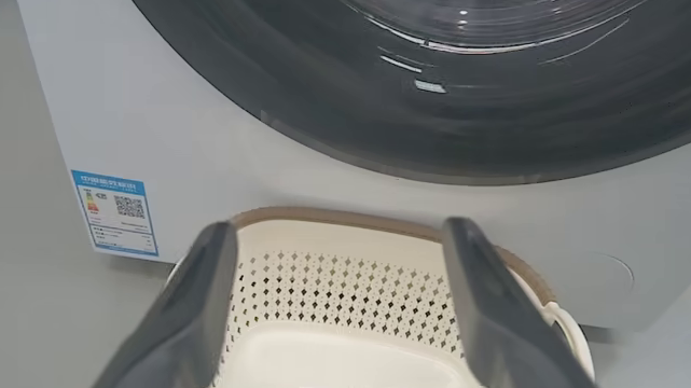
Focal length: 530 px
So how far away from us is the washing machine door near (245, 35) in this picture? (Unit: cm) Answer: The camera is 29.5 centimeters from the washing machine door near (245, 35).
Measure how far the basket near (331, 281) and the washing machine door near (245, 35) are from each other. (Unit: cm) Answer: 25.3 centimeters
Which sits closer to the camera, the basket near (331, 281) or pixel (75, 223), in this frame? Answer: The basket near (331, 281) is nearer the lens.
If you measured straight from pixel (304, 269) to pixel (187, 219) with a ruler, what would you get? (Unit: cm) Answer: Looks like 11.2 centimeters.
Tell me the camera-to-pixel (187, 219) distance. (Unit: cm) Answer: Roughly 46.2 centimeters from the viewpoint.
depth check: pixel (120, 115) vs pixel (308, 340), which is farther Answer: Pixel (308, 340), it's more distant.
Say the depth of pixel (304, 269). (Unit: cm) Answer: It's roughly 46.4 centimeters from the lens.
